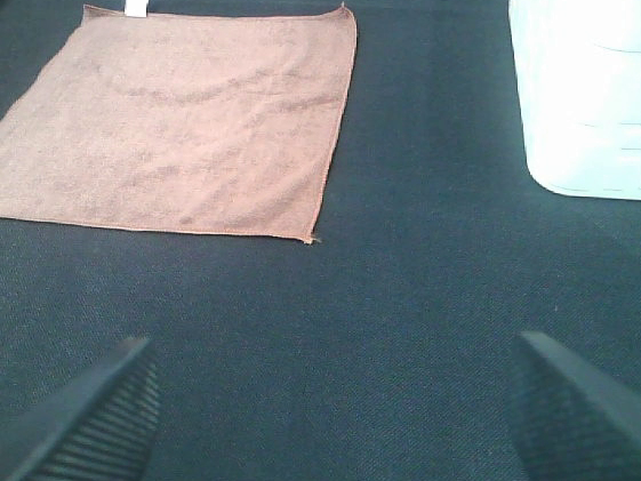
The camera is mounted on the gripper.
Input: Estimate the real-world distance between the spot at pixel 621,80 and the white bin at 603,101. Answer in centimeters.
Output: 1.9 cm or so.
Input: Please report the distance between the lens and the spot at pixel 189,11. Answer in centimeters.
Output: The camera is 67.8 cm from the spot at pixel 189,11.
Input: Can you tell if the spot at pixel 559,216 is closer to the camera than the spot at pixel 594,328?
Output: no
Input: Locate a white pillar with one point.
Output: I can't see the white pillar here.
